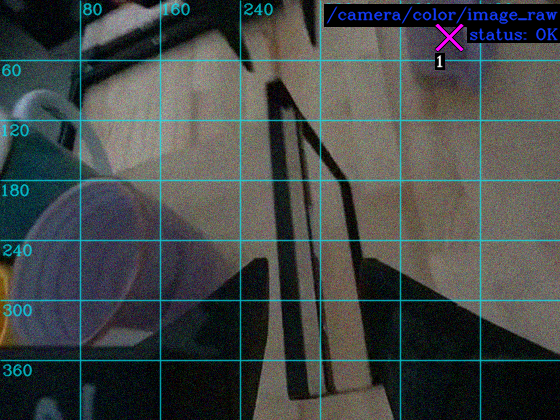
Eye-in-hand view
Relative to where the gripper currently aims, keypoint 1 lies 0.146m right and 0.091m up.
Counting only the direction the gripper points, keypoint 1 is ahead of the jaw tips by 0.300m.
